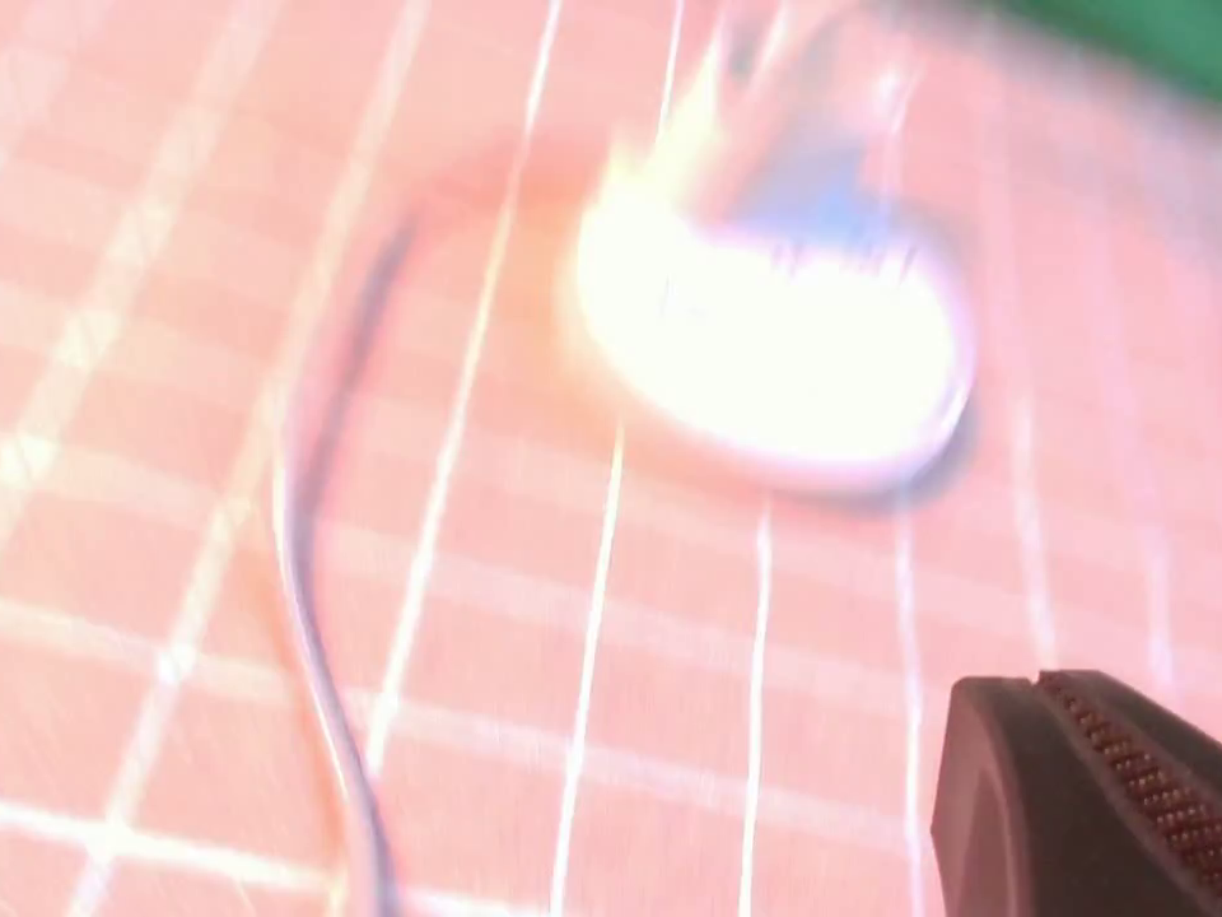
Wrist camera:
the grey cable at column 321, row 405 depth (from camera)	0.302 m
